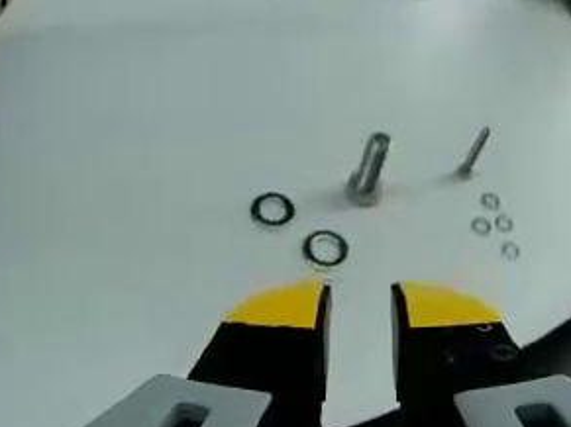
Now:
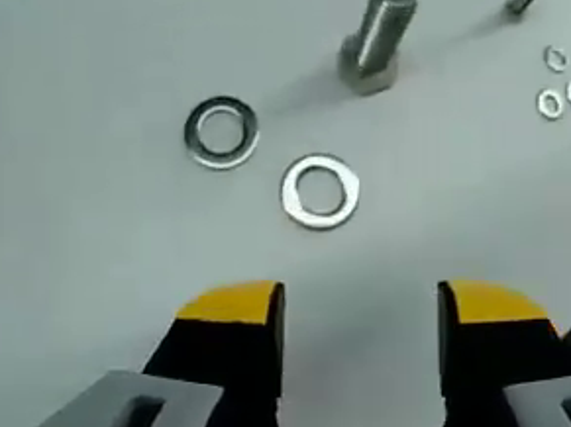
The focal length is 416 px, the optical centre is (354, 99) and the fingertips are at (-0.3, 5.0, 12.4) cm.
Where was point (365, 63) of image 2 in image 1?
[362, 187]
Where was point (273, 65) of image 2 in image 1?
[308, 182]
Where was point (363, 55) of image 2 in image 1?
[361, 183]
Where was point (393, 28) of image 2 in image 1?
[378, 158]
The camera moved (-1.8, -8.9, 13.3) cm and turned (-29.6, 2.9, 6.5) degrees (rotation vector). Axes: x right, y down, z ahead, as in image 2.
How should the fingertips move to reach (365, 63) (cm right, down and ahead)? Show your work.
Same point in image 1: (362, 187)
Lens distortion: small
With the camera's turn undone = (362, 187) rotated by (29.6, -2.9, -6.5) degrees = (338, -33)
Parallax in y = -33 − 63 = -96 px
Pixels from centre = -33 − 99 = -132 px
Depth = (focal length × move down − pixels from centre × move ahead) ÷ parallax = (416 × (-8.9) − (-132) × 13.3) ÷ (-96) = (-3702.4 − (-1755.6)) ÷ (-96) = -1946.8 ÷ (-96) = 20.3 cm
Right of the camera = (x − centre x) × depth ÷ focal length = (365 − 354) × 20.3 ÷ 416 = 0.5 cm
Down from the camera = (y − centre y) × depth ÷ focal length = (63 − 99) × 20.3 ÷ 416 = -1.8 cm
Offset = (right, down, depth) − fingertips = (0.5, -1.8, 20.3) − (-0.3, 5.0, 12.4) = (0.8, -6.8, 7.9) cm
Is that point where the fingertips would close? no
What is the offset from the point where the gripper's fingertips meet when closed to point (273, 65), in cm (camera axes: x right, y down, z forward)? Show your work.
Same point in image 1: (308, 182)
Lens distortion: small
With the camera's turn undone = (308, 182) rotated by (29.6, -2.9, -6.5) degrees = (282, -32)
Parallax in y = -32 − 65 = -97 px
Pixels from centre = -32 − 99 = -131 px
Depth = (focal length × move down − pixels from centre × move ahead) ÷ parallax = (416 × (-8.9) − (-131) × 13.3) ÷ (-97) = (-3702.4 − (-1742.3)) ÷ (-97) = -1960.1 ÷ (-97) = 20.2 cm
Right of the camera = (x − centre x) × depth ÷ focal length = (273 − 354) × 20.2 ÷ 416 = -3.9 cm
Down from the camera = (y − centre y) × depth ÷ focal length = (65 − 99) × 20.2 ÷ 416 = -1.7 cm
Offset = (right, down, depth) − fingertips = (-3.9, -1.7, 20.2) − (-0.3, 5.0, 12.4) = (-3.6, -6.7, 7.8) cm
Is that point where the fingertips would close? no
